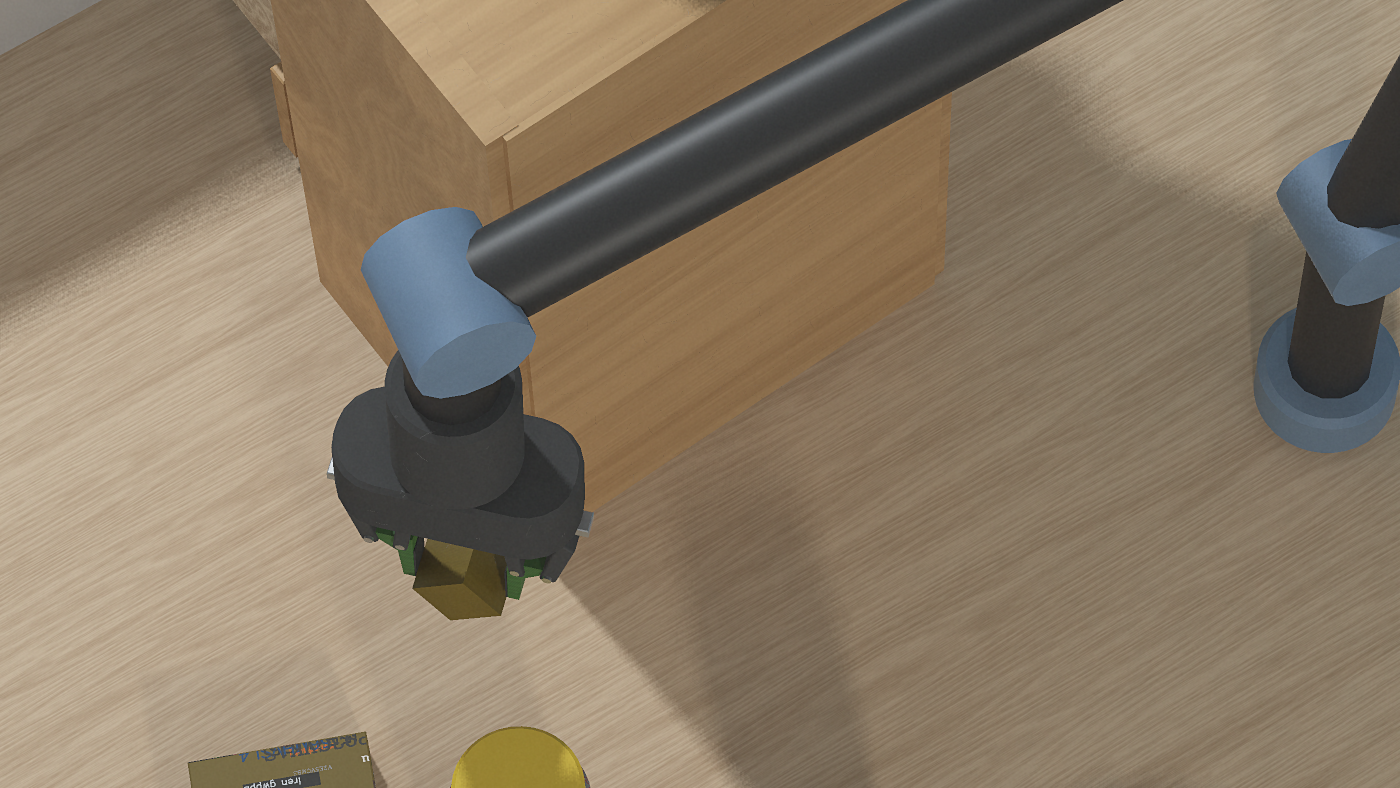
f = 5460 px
From the lens, pixel (1296, 406) is about 2.74 m away.
From the lens, pixel (1123, 126) is about 2.85 m away.
From the lens, pixel (539, 411) is about 2.62 m away.
From the lens, the block seen at (461, 581) is about 2.50 m away.
From the lens, pixel (232, 23) is about 2.89 m away.
From the lens, pixel (368, 214) is about 2.64 m away.
distance from pixel (232, 23) to the block seen at (461, 581) is roughly 0.50 m
The camera sees pixel (730, 498) at a depth of 2.76 m.
